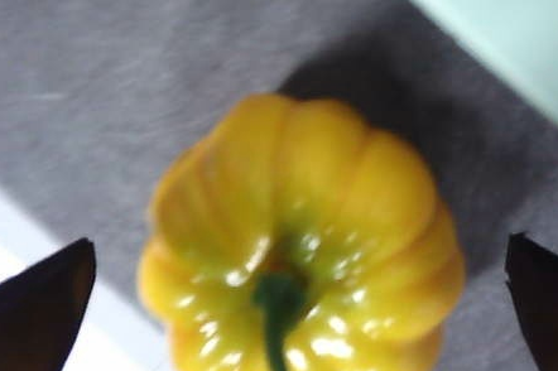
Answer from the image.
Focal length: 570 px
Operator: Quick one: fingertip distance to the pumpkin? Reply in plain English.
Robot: 0.2 centimeters in a straight line.
